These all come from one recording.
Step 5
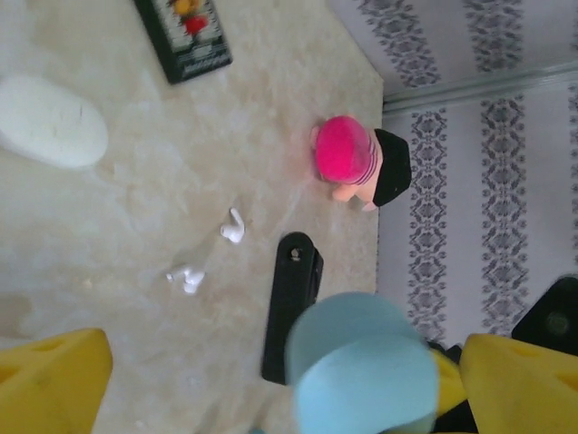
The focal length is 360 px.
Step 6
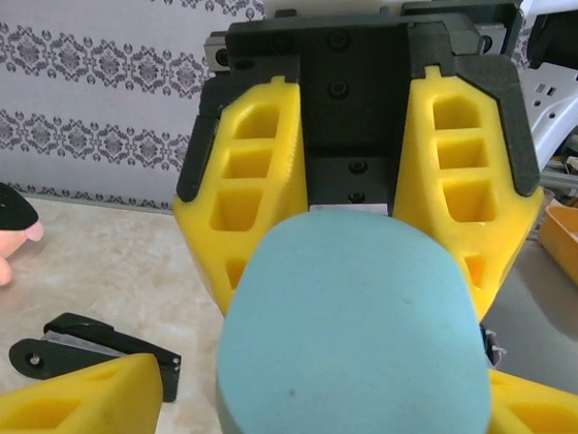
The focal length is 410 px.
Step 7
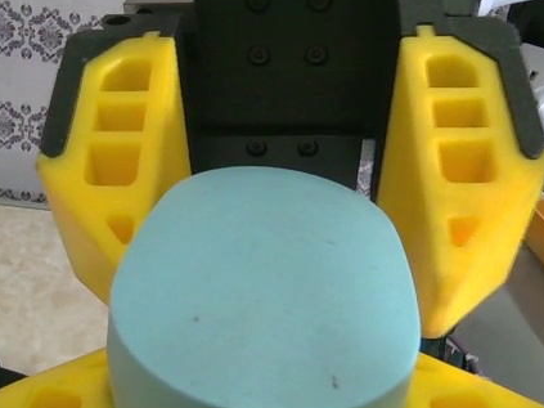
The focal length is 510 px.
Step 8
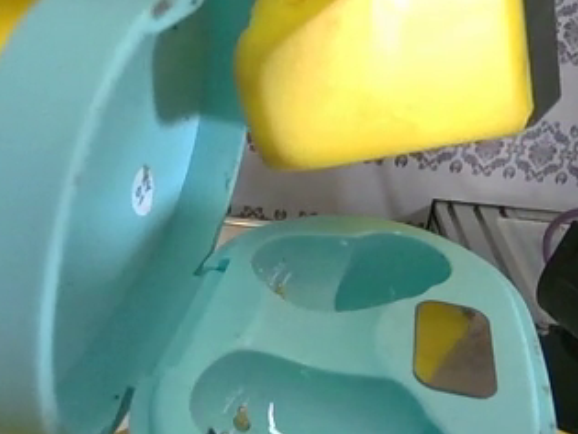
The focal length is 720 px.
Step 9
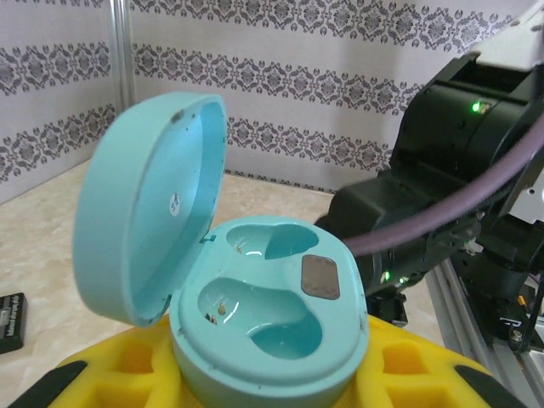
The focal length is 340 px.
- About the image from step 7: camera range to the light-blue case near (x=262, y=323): 5.8 cm
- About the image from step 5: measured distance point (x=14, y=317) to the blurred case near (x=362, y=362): 19.9 cm
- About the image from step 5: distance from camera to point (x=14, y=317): 19.2 cm
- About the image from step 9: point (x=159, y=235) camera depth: 7.7 cm
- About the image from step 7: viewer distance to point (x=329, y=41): 14.0 cm
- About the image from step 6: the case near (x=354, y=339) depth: 5.9 cm
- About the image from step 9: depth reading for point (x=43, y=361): 33.3 cm
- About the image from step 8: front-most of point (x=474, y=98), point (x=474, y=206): point (x=474, y=98)
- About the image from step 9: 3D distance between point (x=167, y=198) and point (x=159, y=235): 0.9 cm
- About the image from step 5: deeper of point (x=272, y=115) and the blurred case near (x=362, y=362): point (x=272, y=115)
